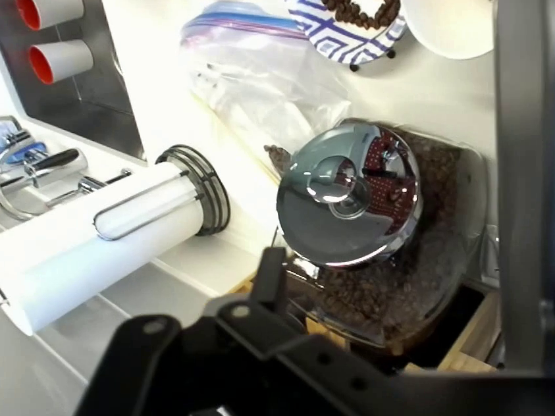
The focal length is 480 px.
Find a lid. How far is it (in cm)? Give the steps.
Location: (347, 199)
Edge pixels: (277, 209), (419, 179)
Span in the image = √((419 − 277)² + (209 − 179)²) = 145 px
Real span ≈ 12.2 cm
Distance = focal length × real span ÷ span in the image = 480 × 12.2 ÷ 145 = 40.4 cm
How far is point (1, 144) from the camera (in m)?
1.218
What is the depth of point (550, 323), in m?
0.139
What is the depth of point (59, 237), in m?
0.628
